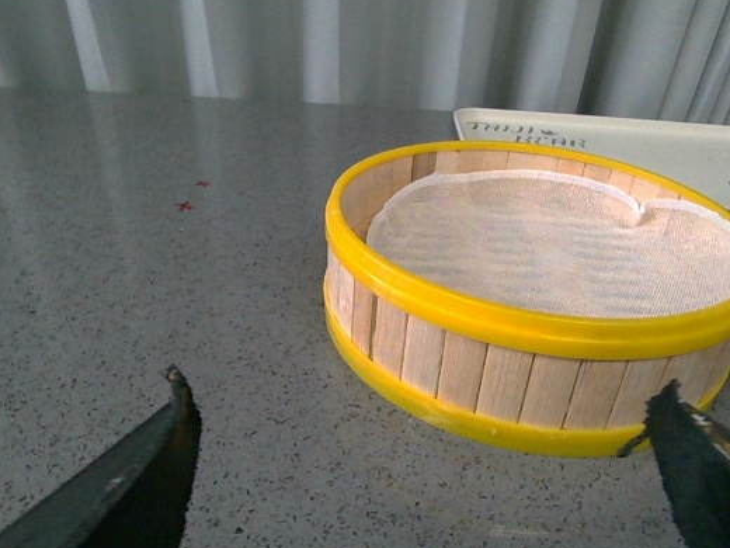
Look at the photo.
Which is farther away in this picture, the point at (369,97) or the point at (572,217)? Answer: the point at (369,97)
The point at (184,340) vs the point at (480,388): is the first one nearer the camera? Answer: no
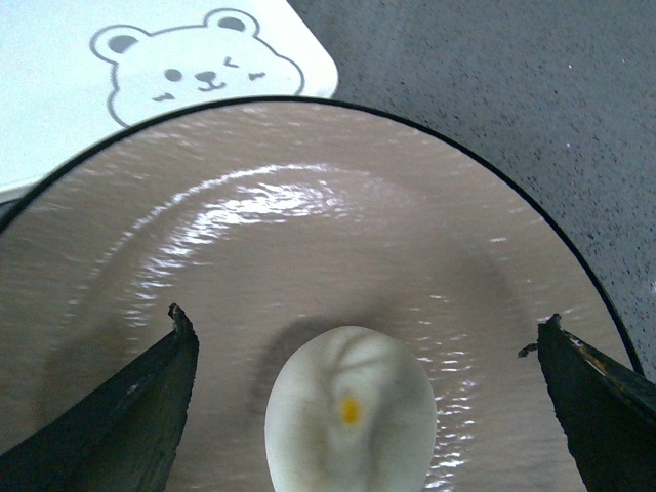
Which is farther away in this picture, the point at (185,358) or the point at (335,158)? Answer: the point at (335,158)
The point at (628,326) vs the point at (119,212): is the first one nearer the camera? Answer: no
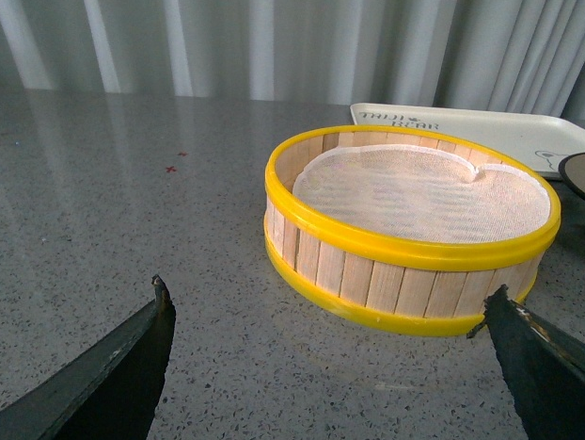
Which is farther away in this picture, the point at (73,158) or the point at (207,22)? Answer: the point at (207,22)
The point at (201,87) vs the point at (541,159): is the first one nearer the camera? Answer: no
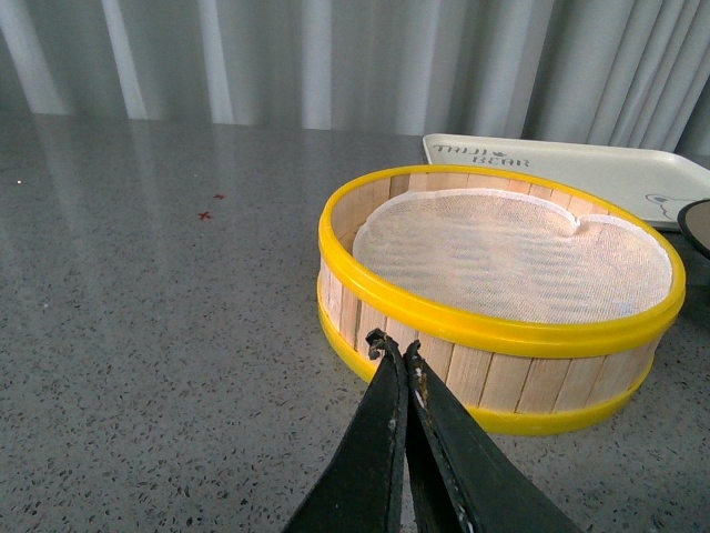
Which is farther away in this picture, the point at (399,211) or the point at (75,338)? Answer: the point at (399,211)
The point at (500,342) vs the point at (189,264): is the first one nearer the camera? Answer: yes
